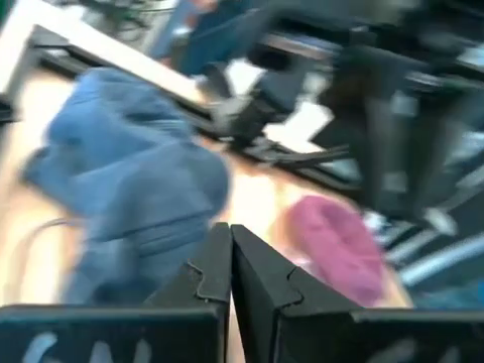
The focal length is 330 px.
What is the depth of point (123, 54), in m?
0.583
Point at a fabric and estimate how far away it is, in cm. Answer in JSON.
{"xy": [332, 237], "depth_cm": 46.7}
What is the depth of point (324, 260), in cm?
45.8
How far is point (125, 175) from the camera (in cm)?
28.5
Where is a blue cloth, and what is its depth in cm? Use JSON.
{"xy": [121, 166], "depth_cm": 30.1}
